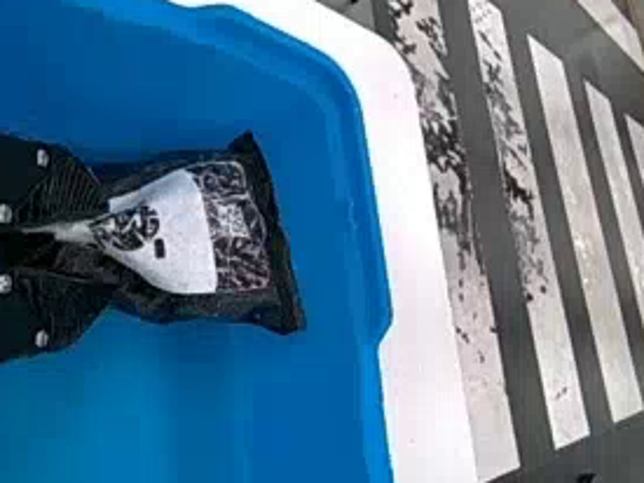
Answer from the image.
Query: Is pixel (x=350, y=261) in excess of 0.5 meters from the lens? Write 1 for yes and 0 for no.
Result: 0
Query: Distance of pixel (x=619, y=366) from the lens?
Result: ~2.9 meters
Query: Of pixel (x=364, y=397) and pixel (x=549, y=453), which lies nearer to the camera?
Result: pixel (x=364, y=397)
